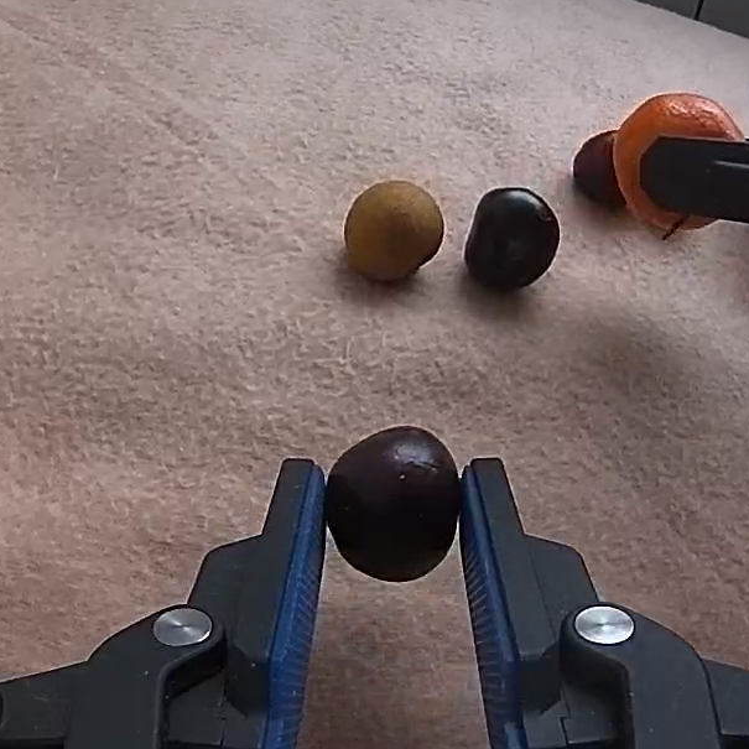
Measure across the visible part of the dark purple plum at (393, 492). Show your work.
Real size: about 2.5 cm
Endpoints: (393, 427), (393, 582)
Size in the image = 582 - 427 = 155 px
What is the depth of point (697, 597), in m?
0.148
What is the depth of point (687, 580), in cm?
15.1
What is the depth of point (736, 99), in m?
0.330
